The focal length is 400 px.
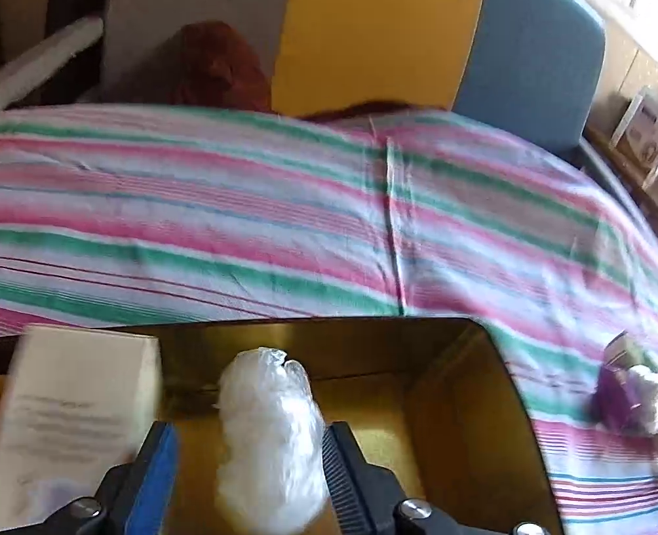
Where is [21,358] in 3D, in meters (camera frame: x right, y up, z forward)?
(-0.104, -0.029, 0.105)

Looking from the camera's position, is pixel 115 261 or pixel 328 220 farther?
pixel 328 220

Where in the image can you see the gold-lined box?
(468,423)

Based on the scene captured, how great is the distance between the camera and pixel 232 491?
0.12 metres

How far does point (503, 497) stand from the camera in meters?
0.16

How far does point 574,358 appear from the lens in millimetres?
287

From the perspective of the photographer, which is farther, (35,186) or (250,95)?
(250,95)

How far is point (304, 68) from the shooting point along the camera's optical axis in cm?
75.7

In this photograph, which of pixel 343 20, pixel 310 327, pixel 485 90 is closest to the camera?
pixel 310 327

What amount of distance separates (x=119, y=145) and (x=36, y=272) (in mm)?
142

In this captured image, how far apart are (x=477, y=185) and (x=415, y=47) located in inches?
20.60

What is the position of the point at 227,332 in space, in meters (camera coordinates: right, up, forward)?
(-0.040, -0.025, 0.153)

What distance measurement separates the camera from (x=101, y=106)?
12.77 inches

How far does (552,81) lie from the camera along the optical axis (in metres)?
0.78

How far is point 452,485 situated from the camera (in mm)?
183

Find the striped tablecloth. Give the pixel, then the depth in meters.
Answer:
[193,206], 0.267 meters

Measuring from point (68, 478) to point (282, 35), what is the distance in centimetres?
82.1

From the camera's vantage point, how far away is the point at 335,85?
781 mm

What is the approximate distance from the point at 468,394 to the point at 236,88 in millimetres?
622
